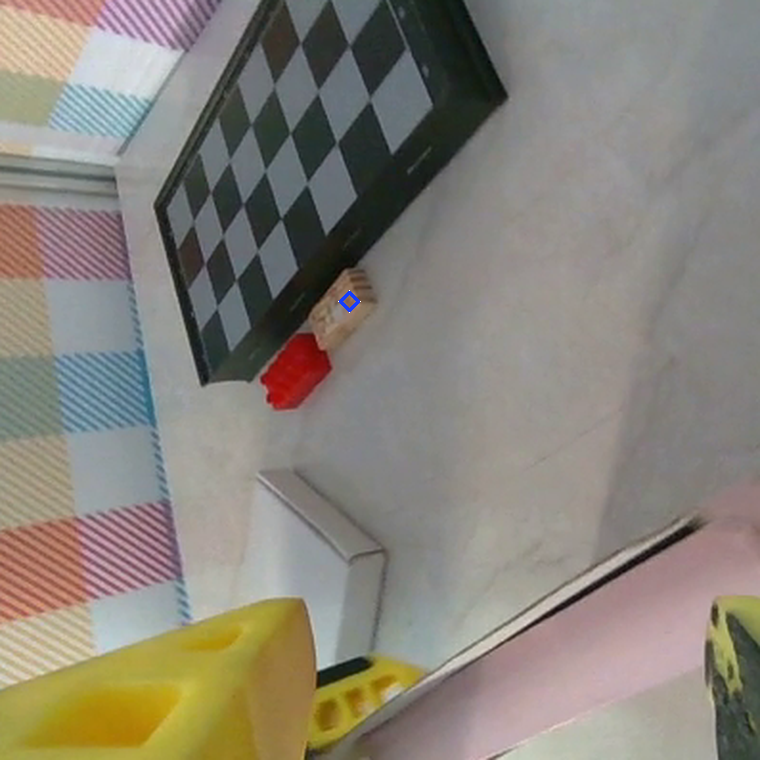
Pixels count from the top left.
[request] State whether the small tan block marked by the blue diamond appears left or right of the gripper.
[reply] From what I can see, left.
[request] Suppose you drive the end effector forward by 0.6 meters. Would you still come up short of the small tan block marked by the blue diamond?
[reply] Nope
